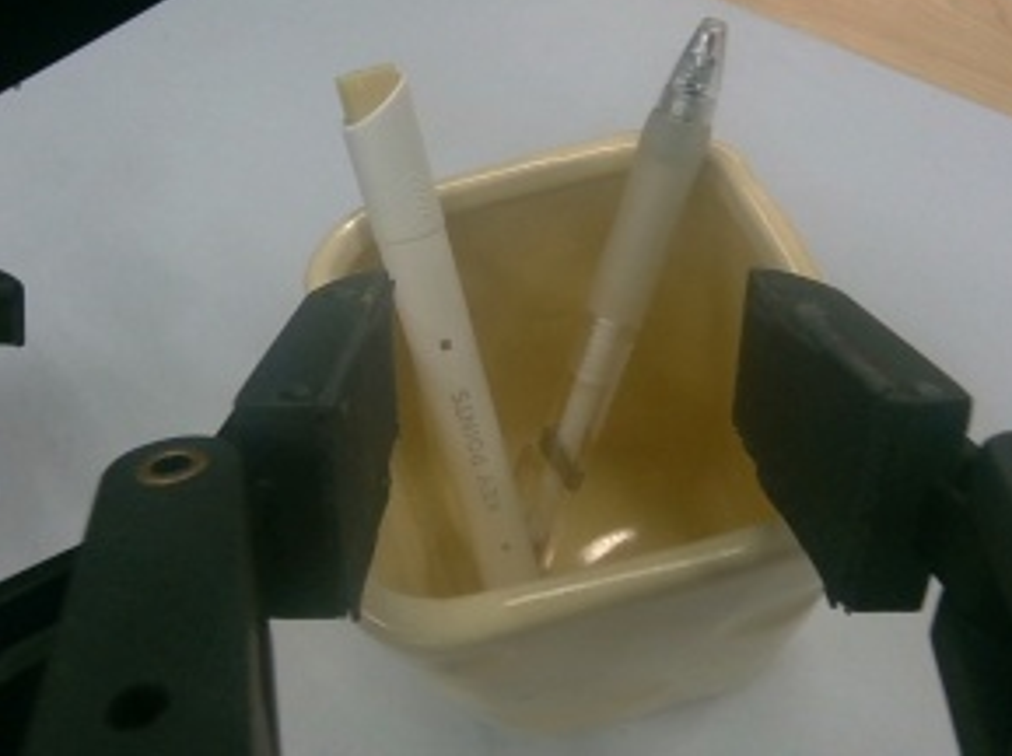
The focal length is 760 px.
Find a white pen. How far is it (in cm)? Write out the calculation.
Pixel: (428, 320)
Endpoints: (406, 336), (471, 318)
Size in pixels = sqrt((471 - 406)**2 + (336 - 318)**2) = 67 px
Real size ~ 1.2 cm
Distance = focal length * real size / size in pixels = 760 * 1.2 / 67 = 13.6 cm
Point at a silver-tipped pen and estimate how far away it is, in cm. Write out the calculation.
Pixel: (639, 246)
Endpoints: (594, 276), (650, 297)
Size in pixels = sqrt((650 - 594)**2 + (297 - 276)**2) = 60 px
Real size ~ 1.1 cm
Distance = focal length * real size / size in pixels = 760 * 1.1 / 60 = 13.9 cm
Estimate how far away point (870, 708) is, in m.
0.181
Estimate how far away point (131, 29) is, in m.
0.391
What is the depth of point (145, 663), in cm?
5.1
